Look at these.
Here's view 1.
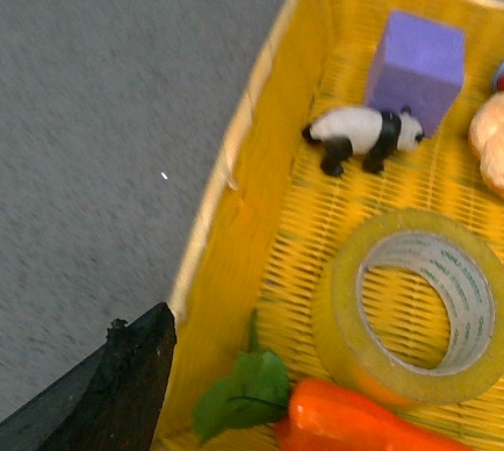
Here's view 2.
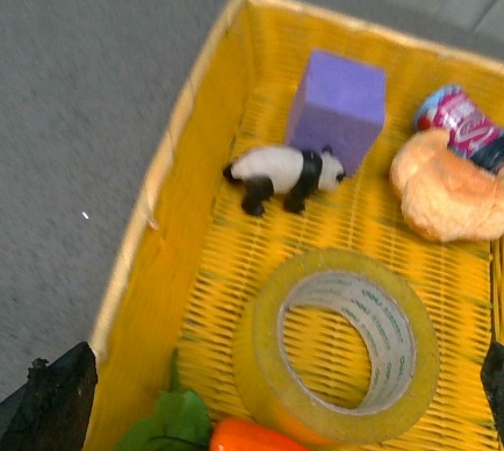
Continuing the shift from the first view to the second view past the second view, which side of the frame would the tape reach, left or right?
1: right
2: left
2: left
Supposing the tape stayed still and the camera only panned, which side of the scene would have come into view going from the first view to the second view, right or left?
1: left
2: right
2: right
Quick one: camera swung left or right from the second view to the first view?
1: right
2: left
2: left
